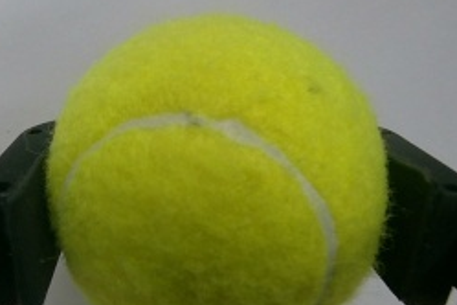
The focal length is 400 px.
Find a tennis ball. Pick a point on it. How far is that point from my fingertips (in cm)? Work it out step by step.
Where the fingertips would meet: at (195, 164), depth ≈ 10.8 cm
Tennis ball: at (217, 173), depth ≈ 6.2 cm
Ahead = object depth − fingertip depth = 6.2 − 10.8 = -4.6 cm
Right of the fingertips ≈ 0.1 cm
Down from the fingertips ≈ 0.3 cm
Distance = √(ahead² + right² + down²) = √((-4.6)² + 0.1² + 0.3²) = 4.6 cm
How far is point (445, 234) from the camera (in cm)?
7.8
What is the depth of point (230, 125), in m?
0.062
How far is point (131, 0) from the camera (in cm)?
17.0
